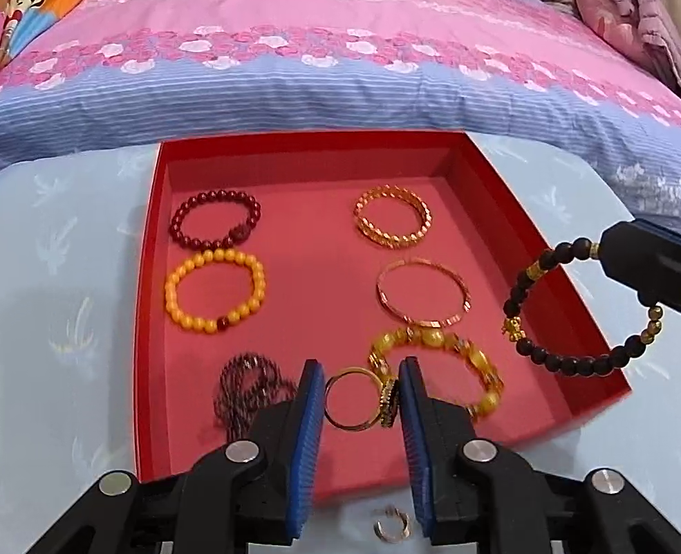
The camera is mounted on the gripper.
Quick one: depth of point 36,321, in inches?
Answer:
about 8.8 inches
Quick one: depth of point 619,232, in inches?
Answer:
about 4.3 inches
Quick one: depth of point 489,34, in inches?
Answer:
about 23.1 inches
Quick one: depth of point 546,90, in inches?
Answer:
about 18.7 inches
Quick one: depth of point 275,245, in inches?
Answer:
about 11.2 inches
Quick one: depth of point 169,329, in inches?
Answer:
about 9.2 inches
